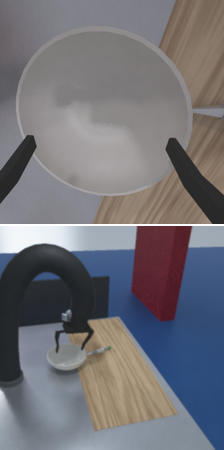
How far away does the spot at pixel (56,163) sit from the point where this was shot (cm)? 15.3
How far would I have to move to get from the spot at pixel (131,6) to the bowl located at (103,109) in a straight line (cm)? 9.9
what is distance between the spot at pixel (159,152) and the spot at pixel (61,22)
In cm, please. 15.9
